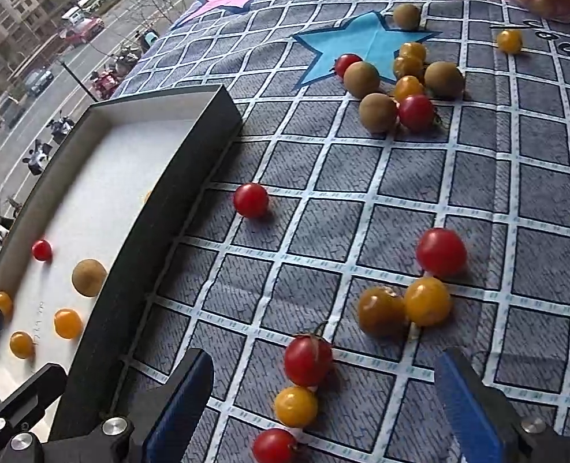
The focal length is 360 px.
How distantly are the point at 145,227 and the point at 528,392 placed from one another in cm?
22.6

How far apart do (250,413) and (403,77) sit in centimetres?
22.1

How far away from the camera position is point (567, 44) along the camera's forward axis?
20.2 cm

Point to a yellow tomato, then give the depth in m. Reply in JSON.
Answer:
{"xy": [295, 407], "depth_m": 0.139}

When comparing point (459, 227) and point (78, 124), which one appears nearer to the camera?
point (459, 227)

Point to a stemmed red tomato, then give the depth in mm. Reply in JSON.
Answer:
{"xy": [308, 360], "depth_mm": 144}

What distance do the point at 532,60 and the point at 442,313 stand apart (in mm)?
222

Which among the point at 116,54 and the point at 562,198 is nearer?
the point at 562,198

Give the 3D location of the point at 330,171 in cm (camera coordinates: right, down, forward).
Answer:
(2.7, -3.7, 21.5)

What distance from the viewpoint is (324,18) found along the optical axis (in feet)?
1.061

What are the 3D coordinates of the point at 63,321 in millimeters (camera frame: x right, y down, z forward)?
(-159, 59, 211)

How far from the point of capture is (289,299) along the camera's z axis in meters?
0.183

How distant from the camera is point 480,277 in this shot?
150mm

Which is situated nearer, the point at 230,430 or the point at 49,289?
the point at 230,430

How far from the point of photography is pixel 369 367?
15.0 cm

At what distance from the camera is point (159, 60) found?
0.405 metres

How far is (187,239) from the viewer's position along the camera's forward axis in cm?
22.8

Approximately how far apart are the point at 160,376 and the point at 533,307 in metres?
0.202

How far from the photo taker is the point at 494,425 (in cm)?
6.3
